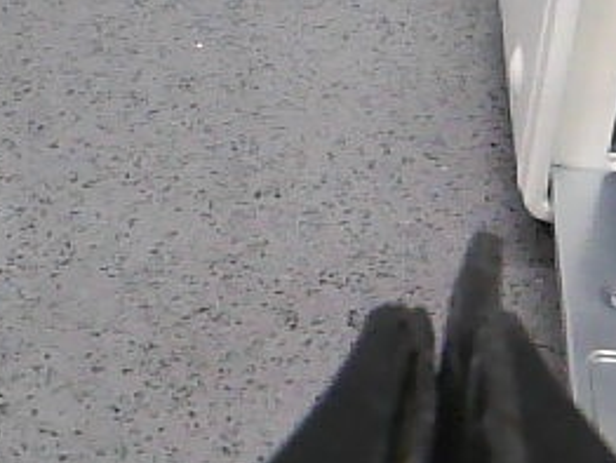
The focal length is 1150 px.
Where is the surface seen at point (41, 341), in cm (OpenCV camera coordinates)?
(-7.9, 3.2, 36.5)

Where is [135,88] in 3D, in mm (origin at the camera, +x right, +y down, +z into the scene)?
(-67, -56, 461)

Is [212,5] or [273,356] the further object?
[212,5]

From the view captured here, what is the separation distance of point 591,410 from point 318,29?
25.0 centimetres

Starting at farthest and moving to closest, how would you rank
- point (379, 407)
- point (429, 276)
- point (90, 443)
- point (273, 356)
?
point (429, 276)
point (273, 356)
point (90, 443)
point (379, 407)

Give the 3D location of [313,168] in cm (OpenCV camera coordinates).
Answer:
(0.2, -2.3, 42.6)

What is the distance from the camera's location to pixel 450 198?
0.41m

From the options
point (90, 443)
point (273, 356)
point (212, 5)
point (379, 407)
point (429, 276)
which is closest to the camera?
point (379, 407)

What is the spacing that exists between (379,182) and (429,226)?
0.094 feet

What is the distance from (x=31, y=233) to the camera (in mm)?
399

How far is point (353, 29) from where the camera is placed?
496 millimetres

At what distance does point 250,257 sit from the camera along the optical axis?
1.282 feet

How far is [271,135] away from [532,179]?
0.379 feet

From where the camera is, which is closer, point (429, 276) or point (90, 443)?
point (90, 443)

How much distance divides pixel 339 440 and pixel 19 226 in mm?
326

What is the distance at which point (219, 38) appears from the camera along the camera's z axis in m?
0.49

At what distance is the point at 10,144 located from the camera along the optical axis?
434 millimetres

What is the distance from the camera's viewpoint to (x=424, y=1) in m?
0.51

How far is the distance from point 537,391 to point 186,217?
31.3 cm

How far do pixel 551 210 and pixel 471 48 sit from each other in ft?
0.47

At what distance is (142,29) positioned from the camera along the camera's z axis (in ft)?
1.62

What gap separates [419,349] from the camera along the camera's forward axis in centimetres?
11.3
